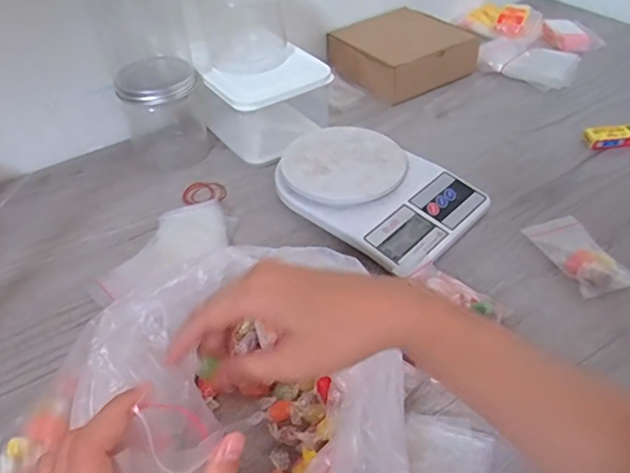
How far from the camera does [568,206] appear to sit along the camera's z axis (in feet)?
1.787

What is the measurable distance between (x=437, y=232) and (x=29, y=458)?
37.6 centimetres

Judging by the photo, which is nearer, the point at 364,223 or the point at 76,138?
the point at 364,223

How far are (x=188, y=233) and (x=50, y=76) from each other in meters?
0.261

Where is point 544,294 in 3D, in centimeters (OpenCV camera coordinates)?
(20.0, 5.0, 45.6)

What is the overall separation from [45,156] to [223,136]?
0.715ft

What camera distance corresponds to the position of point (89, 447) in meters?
0.202

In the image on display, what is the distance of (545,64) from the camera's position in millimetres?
741

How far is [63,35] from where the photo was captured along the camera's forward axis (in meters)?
0.572

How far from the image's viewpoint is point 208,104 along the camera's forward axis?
68.7cm

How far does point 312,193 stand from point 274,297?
10.57 inches

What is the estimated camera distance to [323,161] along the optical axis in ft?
1.845

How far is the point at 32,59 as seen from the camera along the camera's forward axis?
579 millimetres

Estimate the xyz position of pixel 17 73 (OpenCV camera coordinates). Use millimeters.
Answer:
(-331, -181, 581)

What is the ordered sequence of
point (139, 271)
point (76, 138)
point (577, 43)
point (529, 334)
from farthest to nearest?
point (577, 43), point (76, 138), point (139, 271), point (529, 334)

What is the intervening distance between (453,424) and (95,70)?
1.752ft

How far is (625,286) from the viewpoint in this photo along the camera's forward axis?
45.7 cm

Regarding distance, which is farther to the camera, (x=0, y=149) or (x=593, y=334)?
(x=0, y=149)

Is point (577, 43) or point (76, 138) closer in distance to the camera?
point (76, 138)

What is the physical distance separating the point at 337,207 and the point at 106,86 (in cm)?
32.4

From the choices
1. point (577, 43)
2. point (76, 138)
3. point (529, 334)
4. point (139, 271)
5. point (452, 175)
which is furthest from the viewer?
point (577, 43)

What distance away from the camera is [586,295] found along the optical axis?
17.85 inches

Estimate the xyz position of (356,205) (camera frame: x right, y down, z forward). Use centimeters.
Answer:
(4.2, -3.0, 52.2)
